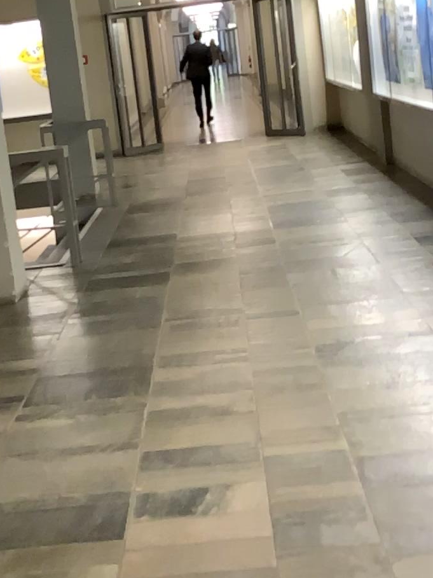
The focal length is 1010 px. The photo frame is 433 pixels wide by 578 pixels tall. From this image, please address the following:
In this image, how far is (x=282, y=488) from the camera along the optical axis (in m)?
3.42

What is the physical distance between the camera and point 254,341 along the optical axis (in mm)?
5022

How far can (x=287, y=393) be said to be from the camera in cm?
430

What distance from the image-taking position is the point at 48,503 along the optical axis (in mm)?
3485

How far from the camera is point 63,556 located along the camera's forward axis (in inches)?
123

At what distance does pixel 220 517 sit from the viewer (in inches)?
128

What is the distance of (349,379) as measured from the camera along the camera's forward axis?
4.39 meters
